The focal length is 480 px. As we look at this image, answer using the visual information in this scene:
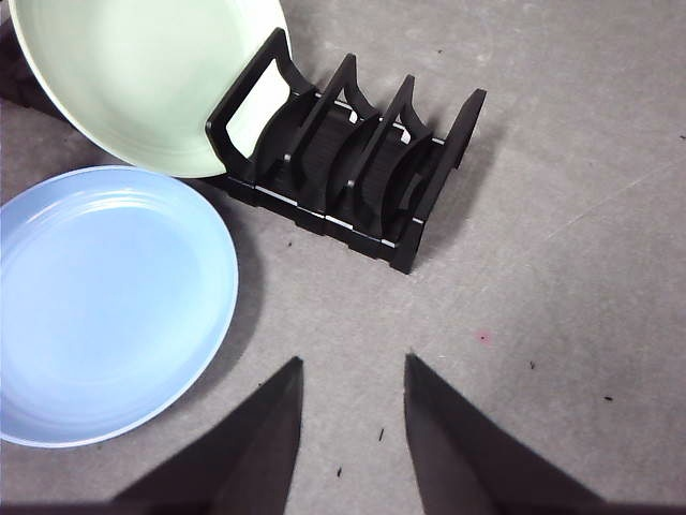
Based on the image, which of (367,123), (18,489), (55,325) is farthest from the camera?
(367,123)

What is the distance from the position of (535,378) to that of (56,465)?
319mm

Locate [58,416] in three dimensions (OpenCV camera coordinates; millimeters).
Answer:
(-187, 103, 310)

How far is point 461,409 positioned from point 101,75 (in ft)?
1.127

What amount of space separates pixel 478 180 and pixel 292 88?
0.170 m

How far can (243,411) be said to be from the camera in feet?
0.301

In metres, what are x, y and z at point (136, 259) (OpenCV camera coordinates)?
(-0.159, 0.002, 0.360)

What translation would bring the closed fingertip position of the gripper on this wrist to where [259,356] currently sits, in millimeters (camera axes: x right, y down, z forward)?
(-65, 41, 215)

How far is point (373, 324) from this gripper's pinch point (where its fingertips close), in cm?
22.7

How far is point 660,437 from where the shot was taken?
1.043ft

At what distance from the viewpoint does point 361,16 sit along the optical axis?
0.479 meters

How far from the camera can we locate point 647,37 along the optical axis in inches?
18.48

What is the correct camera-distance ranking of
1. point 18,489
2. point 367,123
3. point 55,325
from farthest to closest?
point 367,123
point 55,325
point 18,489

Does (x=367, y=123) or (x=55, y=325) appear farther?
(x=367, y=123)

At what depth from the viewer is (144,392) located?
1.042 ft

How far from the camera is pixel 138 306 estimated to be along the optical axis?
1.132ft

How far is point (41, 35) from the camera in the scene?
0.968ft

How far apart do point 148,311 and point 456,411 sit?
30.2cm

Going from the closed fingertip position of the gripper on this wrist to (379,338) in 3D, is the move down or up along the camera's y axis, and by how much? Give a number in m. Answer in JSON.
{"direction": "down", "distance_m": 0.029}

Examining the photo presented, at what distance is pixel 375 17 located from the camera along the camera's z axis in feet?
1.568

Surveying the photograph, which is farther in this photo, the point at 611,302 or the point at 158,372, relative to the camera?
the point at 611,302

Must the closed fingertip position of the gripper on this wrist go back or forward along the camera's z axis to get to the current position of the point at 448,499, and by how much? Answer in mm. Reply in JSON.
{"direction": "back", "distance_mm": 40}

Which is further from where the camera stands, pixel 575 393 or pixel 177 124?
pixel 177 124

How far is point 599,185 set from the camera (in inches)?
15.69

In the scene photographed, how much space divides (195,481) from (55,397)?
0.306m

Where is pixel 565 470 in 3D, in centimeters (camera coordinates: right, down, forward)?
(13.6, 13.7, 31.0)

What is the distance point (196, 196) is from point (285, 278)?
89 millimetres
